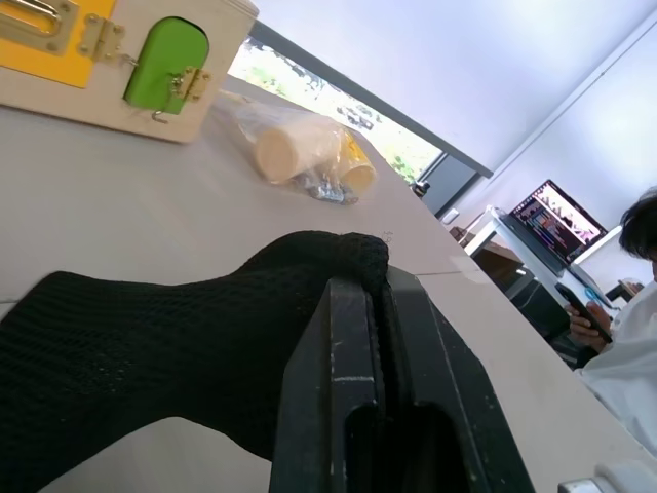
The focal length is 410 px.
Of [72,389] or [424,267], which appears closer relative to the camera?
[72,389]

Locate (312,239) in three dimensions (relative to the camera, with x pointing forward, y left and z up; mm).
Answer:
(102, 4, 2)

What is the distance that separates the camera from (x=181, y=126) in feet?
1.064

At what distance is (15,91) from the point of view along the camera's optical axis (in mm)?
239

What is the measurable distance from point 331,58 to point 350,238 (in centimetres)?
82.4

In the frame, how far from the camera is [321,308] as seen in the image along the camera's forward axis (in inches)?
2.94

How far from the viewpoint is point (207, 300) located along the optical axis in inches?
3.92

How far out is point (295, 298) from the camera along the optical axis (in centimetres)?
9.7

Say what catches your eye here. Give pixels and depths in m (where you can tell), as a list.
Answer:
- black drawstring pouch (154, 338)
- laptop (548, 211): 1.304 m
- seated person (636, 309)

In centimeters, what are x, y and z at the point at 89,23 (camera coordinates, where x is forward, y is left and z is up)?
(23.4, 14.0, 13.3)

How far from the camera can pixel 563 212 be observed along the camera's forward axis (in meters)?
1.284

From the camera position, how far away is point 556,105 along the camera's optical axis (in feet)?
4.118

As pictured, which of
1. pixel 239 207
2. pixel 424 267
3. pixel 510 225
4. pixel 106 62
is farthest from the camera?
pixel 510 225

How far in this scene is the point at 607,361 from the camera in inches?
35.38

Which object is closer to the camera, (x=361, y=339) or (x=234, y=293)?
(x=361, y=339)

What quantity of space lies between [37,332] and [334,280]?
8.3 cm

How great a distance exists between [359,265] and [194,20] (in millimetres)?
258

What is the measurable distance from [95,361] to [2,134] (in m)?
0.210
